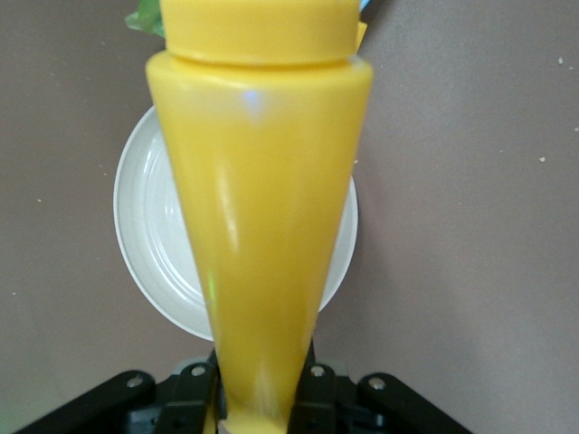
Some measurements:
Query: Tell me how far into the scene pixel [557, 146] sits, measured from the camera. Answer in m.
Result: 0.212 metres.
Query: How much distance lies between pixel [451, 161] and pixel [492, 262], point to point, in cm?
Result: 7.2 centimetres.
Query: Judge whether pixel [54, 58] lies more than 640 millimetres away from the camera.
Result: No.
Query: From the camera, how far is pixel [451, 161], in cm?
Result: 23.1 centimetres.
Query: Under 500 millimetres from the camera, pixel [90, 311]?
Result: Yes.
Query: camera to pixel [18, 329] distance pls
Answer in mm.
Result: 376 millimetres.
